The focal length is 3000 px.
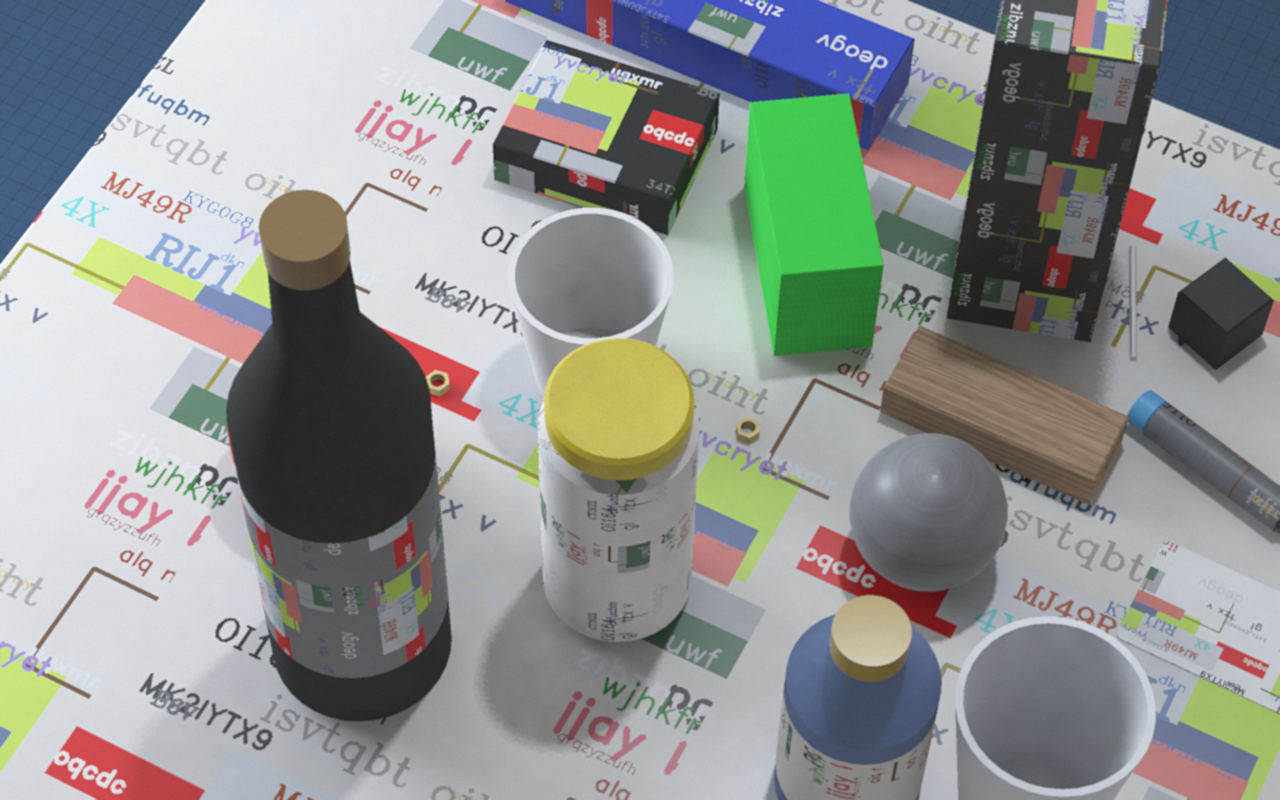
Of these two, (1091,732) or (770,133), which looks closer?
(1091,732)

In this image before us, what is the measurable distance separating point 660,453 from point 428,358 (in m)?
0.23

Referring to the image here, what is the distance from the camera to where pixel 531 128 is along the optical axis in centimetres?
138.0

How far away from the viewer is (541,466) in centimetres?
118.8

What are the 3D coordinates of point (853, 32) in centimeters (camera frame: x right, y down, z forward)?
(10.0, -17.2, 140.5)

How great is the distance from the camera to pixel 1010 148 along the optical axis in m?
1.25

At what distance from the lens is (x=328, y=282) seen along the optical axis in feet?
3.35

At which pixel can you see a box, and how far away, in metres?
(606, 136), 1.378 metres

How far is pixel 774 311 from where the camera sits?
1.33 metres

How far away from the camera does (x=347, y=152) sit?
1.41 meters

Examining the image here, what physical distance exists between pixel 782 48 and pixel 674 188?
0.09 metres

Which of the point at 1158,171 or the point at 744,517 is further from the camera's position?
the point at 1158,171

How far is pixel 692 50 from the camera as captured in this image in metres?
1.42

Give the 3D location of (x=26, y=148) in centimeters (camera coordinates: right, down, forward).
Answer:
(-45.9, -18.8, 224.6)

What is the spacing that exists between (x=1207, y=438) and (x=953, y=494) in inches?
5.51

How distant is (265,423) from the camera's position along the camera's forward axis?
42.66 inches

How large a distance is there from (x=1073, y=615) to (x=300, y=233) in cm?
42.8
